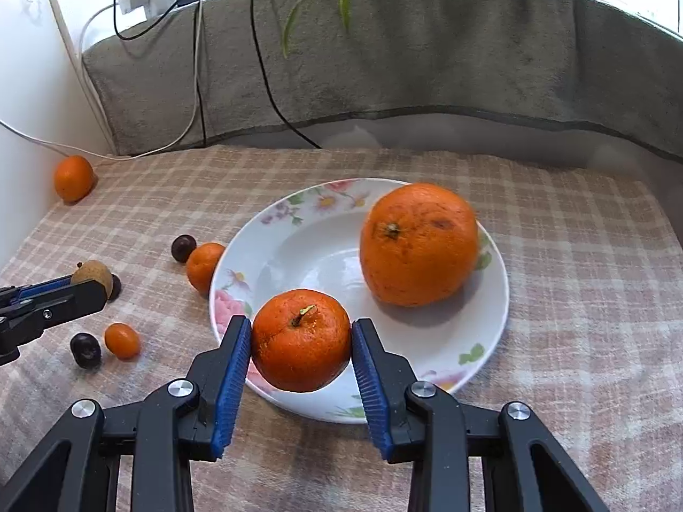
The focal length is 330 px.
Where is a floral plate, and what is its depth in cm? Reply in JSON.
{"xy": [483, 333], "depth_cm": 14.6}
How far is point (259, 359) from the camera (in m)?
0.113
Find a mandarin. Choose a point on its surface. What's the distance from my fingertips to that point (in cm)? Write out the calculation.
Where the fingertips would meet: pixel (300, 333), depth ≈ 12.9 cm
Mandarin: pixel (301, 347), depth ≈ 10.7 cm
Ahead = object depth - fingertip depth = 10.7 - 12.9 = -2.2 cm
Right of the fingertips ≈ 0.0 cm
Down from the fingertips ≈ -0.1 cm
Distance = √(ahead² + right² + down²) = √((-2.2)² + 0.0² + (-0.1)²) = 2.2 cm
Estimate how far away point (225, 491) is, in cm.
13.4
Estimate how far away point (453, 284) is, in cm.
15.7
